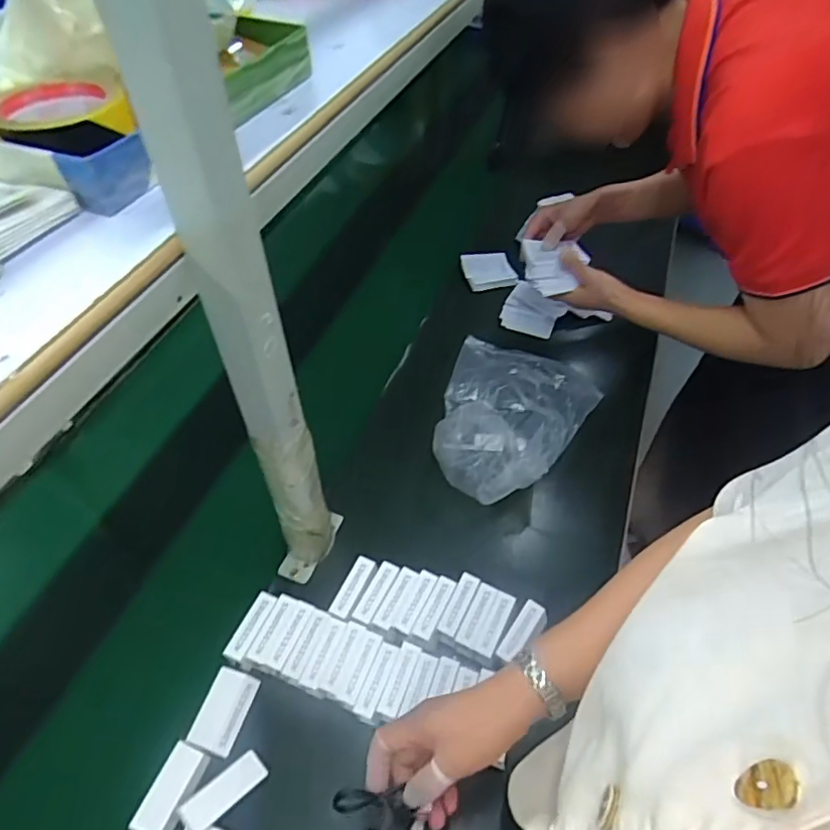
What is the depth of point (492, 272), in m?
1.063
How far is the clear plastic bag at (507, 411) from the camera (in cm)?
81.8
